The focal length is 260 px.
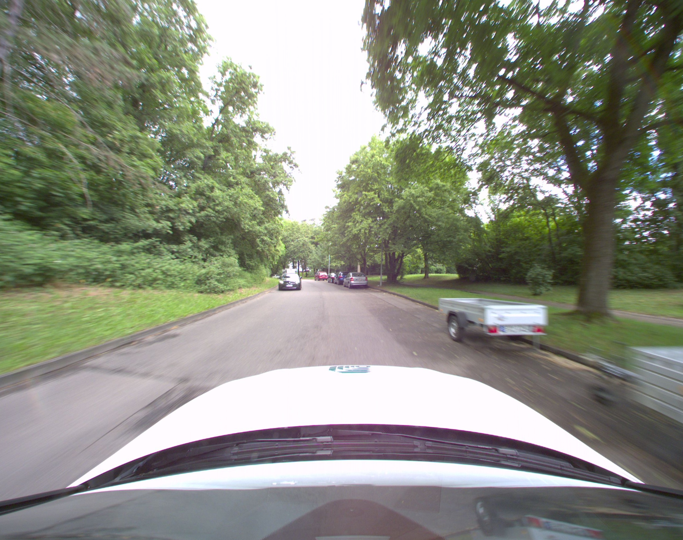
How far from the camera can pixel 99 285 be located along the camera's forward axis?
319 inches

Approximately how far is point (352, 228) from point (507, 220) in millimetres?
14703

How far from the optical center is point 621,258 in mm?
14266

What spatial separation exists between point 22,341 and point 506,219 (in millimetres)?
27941

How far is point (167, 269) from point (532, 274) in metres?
18.6

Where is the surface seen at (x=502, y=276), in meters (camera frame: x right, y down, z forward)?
(13.53, 0.72, 22.15)

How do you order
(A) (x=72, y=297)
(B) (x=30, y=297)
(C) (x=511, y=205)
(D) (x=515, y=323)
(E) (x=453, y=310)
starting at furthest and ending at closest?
(C) (x=511, y=205) > (A) (x=72, y=297) > (B) (x=30, y=297) > (E) (x=453, y=310) > (D) (x=515, y=323)

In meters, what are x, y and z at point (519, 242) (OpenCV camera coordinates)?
(12.89, -1.88, 19.03)

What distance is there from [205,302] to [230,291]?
5.12 m

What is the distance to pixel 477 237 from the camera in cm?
2043

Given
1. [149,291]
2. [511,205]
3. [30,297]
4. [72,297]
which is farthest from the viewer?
[511,205]

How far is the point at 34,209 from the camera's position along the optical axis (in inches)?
304

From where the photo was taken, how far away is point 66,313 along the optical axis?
228 inches

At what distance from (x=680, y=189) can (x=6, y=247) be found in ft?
81.7

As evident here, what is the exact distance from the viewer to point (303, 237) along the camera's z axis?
70.4 meters

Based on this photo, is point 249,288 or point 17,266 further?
point 249,288

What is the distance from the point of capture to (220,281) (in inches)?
555

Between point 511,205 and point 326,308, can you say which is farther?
point 511,205

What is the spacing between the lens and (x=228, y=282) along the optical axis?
1561 centimetres

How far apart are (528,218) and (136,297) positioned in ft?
89.0

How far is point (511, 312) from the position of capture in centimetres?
475

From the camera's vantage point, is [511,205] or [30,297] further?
[511,205]

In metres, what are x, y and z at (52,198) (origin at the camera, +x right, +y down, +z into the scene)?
(-10.23, -2.39, 8.89)
